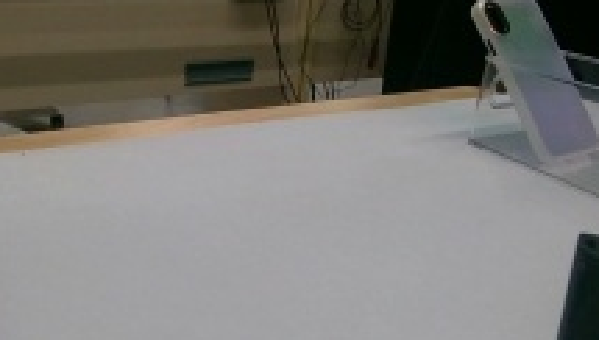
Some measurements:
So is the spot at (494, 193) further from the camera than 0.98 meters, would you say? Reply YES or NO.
NO
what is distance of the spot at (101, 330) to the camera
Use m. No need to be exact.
0.25
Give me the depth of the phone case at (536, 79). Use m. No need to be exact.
0.51
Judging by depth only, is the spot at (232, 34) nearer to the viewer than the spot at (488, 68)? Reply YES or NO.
NO
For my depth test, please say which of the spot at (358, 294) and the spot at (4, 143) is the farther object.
spot at (4, 143)
